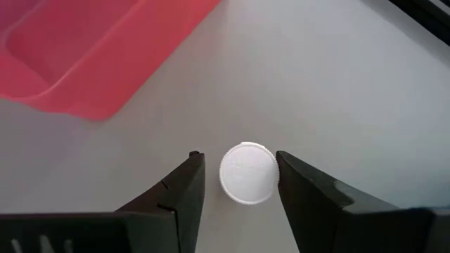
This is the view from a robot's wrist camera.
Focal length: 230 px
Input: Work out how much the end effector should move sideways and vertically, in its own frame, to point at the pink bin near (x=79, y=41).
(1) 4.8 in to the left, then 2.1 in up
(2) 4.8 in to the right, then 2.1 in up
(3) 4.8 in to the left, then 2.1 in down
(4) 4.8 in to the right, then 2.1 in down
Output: (1)
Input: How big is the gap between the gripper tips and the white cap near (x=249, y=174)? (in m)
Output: 0.009 m
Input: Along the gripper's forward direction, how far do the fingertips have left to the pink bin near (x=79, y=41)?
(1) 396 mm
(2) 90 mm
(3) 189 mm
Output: (2)
